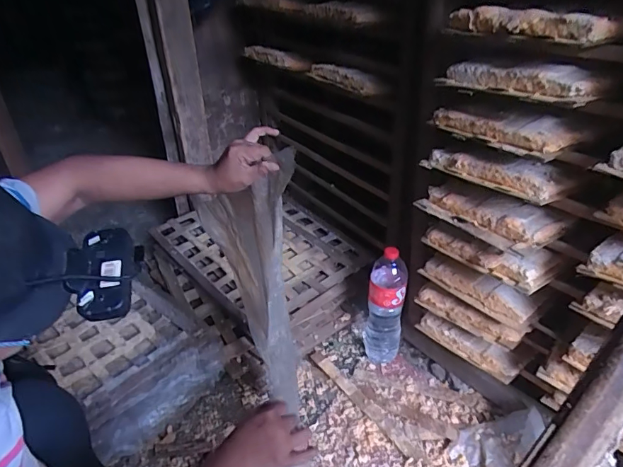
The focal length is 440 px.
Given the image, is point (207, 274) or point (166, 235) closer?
point (207, 274)

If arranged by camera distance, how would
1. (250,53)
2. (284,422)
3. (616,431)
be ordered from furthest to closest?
(250,53)
(284,422)
(616,431)

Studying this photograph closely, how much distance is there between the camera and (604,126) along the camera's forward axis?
2.215 feet

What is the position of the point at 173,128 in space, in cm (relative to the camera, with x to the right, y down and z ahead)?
(-44.6, -34.0, 142.2)

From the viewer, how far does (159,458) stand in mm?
930

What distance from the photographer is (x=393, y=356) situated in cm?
110.1

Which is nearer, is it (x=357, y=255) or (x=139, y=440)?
(x=139, y=440)

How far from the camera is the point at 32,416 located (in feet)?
2.007

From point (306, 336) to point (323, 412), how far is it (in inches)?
7.56

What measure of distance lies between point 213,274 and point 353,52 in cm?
69.7

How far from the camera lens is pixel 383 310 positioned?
40.83 inches

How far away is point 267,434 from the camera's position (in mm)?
576

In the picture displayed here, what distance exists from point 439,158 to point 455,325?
0.362m

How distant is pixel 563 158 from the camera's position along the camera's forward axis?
2.171ft

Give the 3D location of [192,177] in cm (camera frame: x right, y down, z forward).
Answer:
(-18.4, -8.6, 68.0)

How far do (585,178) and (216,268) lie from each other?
2.851 ft

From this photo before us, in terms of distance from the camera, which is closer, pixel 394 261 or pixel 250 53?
pixel 394 261

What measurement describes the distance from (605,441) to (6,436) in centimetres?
55.1

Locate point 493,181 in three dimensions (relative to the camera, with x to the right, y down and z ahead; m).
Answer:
(0.297, -0.085, 0.717)

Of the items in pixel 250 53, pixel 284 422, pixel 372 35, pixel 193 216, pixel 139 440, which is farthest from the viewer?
pixel 193 216

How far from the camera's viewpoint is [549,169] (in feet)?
2.354

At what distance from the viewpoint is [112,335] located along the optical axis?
1008 millimetres

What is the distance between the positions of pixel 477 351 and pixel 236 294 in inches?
22.59
